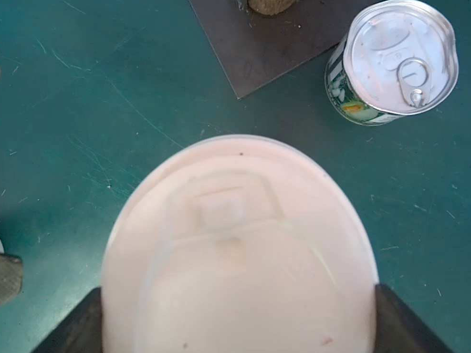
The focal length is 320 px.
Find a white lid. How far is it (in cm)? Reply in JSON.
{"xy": [238, 279], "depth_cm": 8.9}
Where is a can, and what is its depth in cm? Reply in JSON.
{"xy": [391, 72], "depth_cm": 21.7}
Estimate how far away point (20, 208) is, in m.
0.287
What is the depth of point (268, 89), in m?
0.282
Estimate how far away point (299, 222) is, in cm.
9.2
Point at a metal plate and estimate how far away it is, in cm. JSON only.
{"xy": [261, 46], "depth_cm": 28.6}
